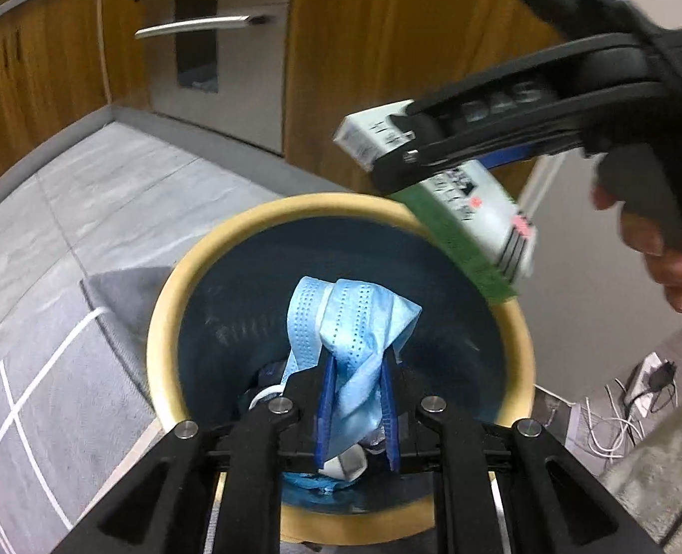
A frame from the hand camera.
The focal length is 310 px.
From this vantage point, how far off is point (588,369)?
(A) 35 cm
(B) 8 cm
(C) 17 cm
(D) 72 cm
A
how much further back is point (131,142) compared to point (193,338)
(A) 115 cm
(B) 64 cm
B
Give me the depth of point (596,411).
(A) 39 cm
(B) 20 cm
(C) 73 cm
A
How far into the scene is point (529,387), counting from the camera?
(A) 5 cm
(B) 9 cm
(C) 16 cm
C
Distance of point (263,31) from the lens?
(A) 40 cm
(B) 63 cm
A
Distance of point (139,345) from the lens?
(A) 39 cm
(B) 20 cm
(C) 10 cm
B
